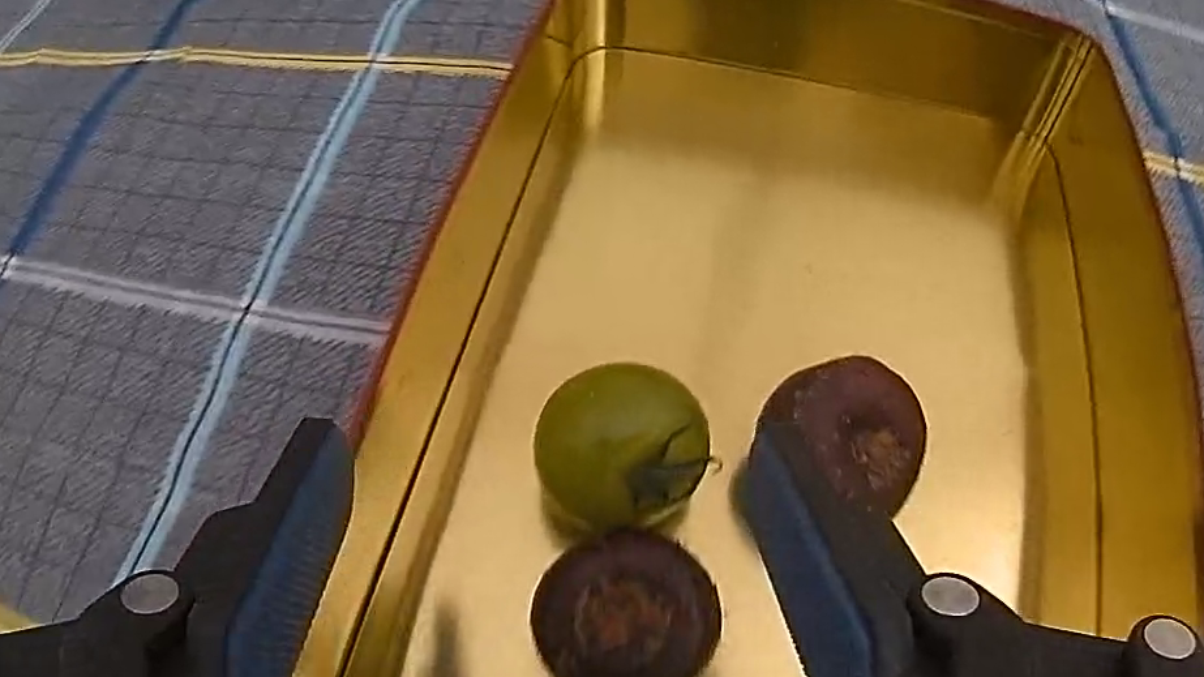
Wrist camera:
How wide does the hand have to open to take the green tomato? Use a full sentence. Edge to edge, the green tomato spans 36 millimetres.
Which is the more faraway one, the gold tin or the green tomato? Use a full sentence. As for the gold tin and the green tomato, the farther away is the gold tin.
